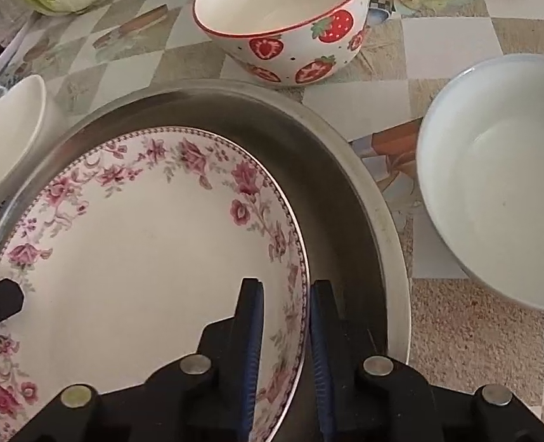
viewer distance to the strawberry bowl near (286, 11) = 26.3 centimeters.
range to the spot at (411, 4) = 24.4 centimeters.
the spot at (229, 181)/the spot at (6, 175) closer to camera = The spot at (229, 181).
